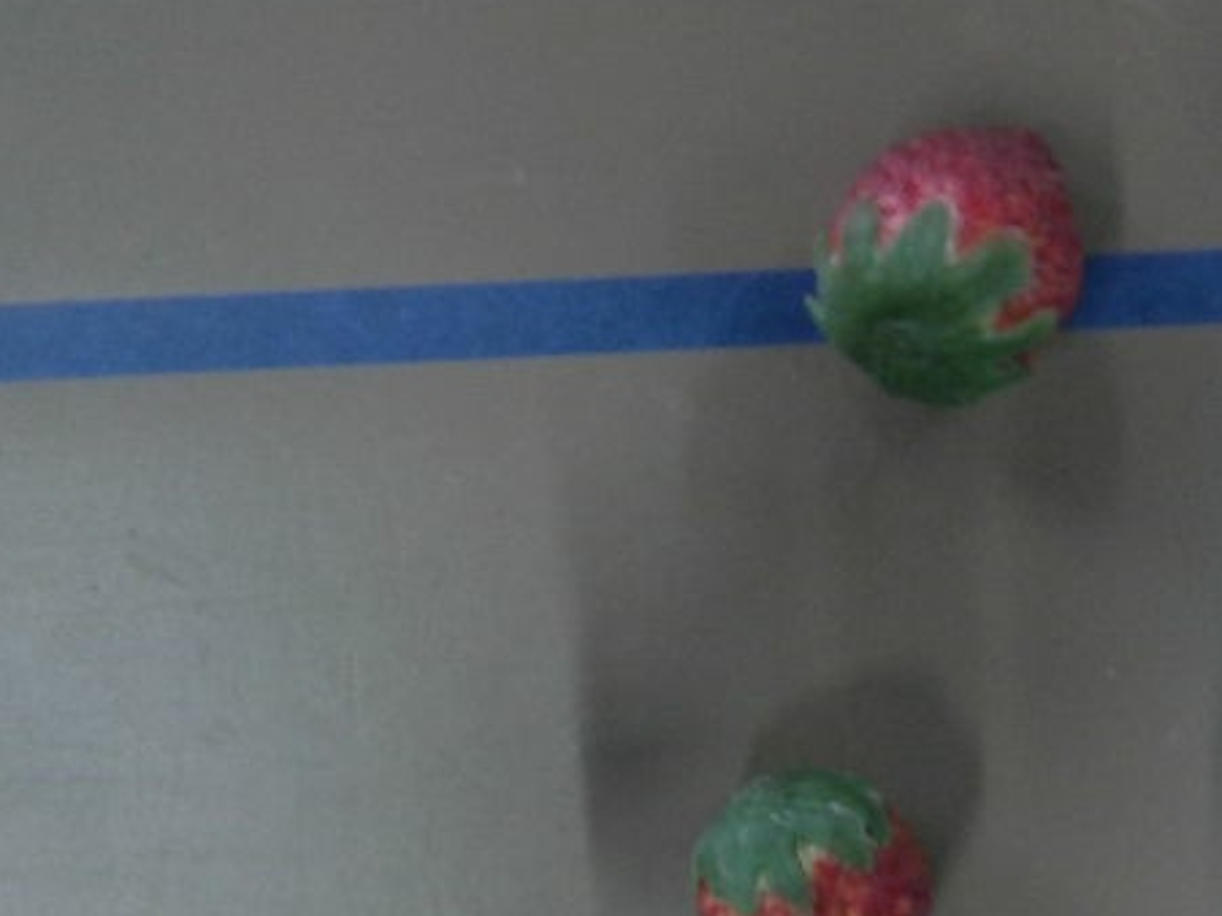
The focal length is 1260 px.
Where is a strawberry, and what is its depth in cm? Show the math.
Location: (949, 264)
Edges: (870, 373), (1041, 139)
Size in the image = √((1041 − 870)² + (373 − 139)²) = 290 px
True size ≈ 3.5 cm
Depth = focal length × true size ÷ size in the image = 1260 × 3.5 ÷ 290 = 15.2 cm
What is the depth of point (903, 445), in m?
0.176
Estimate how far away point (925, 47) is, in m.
0.164
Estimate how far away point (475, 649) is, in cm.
18.0
